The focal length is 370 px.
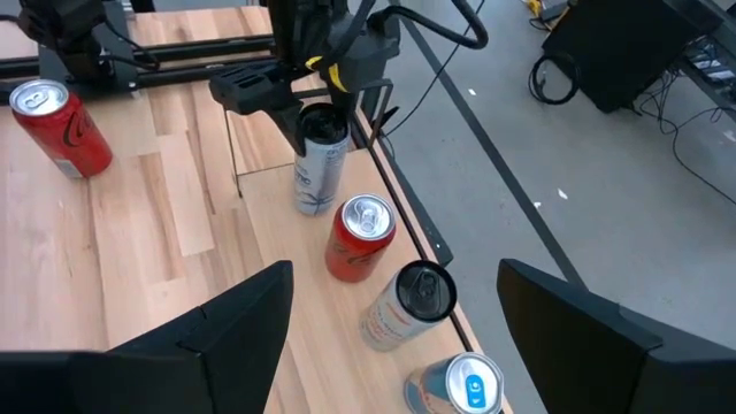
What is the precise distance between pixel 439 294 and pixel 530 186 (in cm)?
164.2

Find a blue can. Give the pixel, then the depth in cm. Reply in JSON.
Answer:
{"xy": [461, 385], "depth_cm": 30.8}

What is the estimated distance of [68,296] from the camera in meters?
0.437

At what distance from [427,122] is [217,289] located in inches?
61.62

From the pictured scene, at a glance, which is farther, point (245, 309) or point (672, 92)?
point (672, 92)

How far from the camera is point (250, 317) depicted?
7.5 cm

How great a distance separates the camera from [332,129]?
38.6cm

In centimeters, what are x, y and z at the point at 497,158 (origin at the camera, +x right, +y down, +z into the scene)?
(65.6, -24.8, 183.4)

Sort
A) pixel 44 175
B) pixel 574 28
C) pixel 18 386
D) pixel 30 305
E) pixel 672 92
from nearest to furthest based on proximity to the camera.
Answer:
pixel 18 386, pixel 30 305, pixel 44 175, pixel 574 28, pixel 672 92

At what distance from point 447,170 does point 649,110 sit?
4.960ft

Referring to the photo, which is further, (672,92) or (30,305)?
(672,92)

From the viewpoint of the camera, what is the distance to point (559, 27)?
2.148 metres

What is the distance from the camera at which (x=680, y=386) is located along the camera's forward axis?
0.052 metres

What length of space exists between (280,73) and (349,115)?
0.312 ft

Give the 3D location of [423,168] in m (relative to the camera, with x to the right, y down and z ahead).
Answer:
(0.272, -0.183, 1.712)

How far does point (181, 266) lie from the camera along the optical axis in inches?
18.94

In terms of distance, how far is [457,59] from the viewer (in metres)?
2.162

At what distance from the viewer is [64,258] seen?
1.496ft
